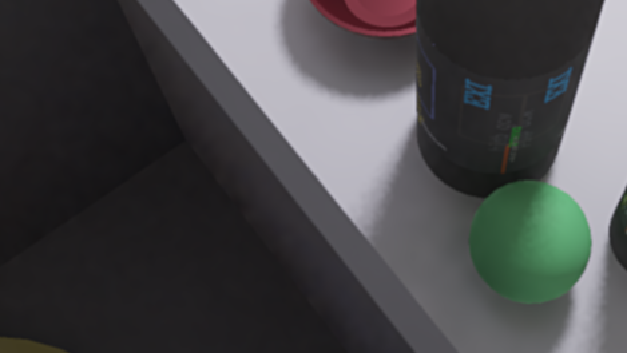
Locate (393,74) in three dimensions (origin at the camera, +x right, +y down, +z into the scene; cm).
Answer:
(5.0, -6.4, 66.3)

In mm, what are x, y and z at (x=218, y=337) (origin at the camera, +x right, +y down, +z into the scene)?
(-53, 90, 608)

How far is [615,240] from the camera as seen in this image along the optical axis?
59.5 cm

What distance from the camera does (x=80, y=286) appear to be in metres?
0.63

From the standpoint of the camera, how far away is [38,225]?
2.050 feet

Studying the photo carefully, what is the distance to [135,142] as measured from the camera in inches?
24.40

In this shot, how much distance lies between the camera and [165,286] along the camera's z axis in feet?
2.04

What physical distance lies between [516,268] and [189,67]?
217 mm

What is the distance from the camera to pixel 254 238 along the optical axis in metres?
0.63

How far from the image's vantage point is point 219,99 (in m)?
0.42

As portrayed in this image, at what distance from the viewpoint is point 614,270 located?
1.983 ft
